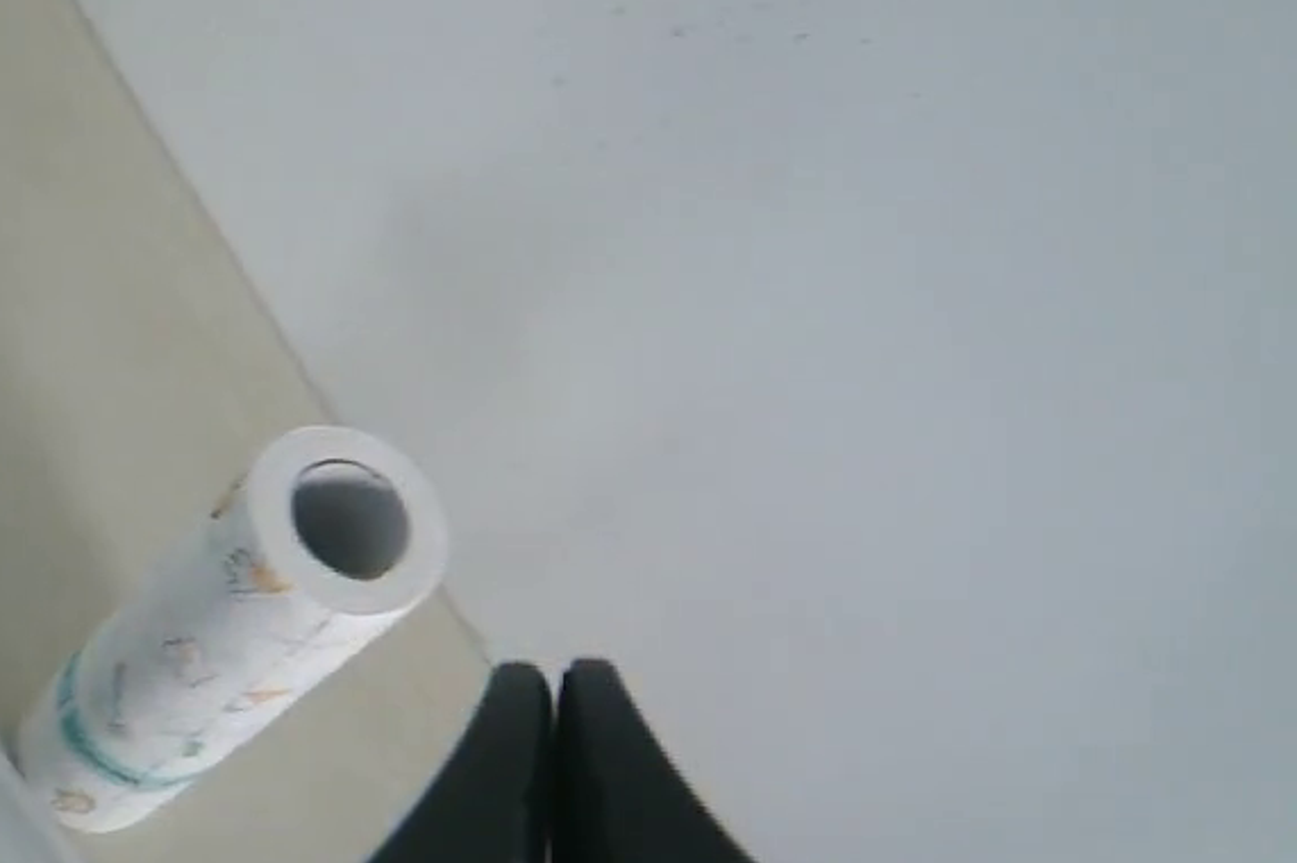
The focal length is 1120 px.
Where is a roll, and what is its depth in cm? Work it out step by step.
Pixel: (107, 718)
Endpoints: (159, 565), (296, 701)
Apparent size = sqrt((296 - 159)^2 + (701 - 565)^2) = 193 px
True size: about 7.6 cm
Depth = focal length * true size / apparent size = 1120 * 7.6 / 193 = 44.1 cm
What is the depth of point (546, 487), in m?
0.666
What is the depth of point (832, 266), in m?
0.522
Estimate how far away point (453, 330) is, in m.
0.673
